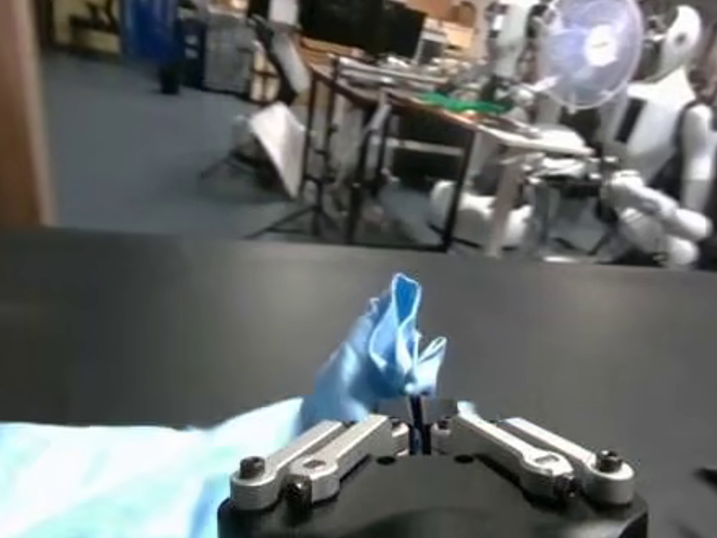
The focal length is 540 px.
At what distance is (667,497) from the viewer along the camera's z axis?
1.100 ft

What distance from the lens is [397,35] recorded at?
3789 mm

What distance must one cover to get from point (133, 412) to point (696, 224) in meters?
1.760

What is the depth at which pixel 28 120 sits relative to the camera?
87.0 cm

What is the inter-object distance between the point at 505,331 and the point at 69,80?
220.96 inches

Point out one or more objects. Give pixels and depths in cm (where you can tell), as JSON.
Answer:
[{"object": "peak", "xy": [389, 344]}, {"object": "shirt", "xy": [66, 493], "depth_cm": 25.8}]

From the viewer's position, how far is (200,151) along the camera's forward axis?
12.579ft

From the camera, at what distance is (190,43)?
19.784 ft

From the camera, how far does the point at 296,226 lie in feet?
9.145

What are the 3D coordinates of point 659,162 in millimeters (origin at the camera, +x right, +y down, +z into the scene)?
(1039, -367, 1787)

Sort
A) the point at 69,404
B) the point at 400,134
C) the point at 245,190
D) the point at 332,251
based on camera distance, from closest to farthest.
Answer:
1. the point at 69,404
2. the point at 332,251
3. the point at 245,190
4. the point at 400,134

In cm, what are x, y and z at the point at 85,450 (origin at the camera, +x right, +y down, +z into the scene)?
(-13.9, 9.3, 28.0)

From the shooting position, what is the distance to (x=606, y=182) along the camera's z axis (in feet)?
5.171

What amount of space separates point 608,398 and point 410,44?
3.813 m

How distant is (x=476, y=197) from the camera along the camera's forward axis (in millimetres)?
2879

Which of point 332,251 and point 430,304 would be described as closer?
point 430,304

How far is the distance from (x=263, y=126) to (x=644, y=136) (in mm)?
2038

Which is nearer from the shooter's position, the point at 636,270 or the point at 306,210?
the point at 636,270
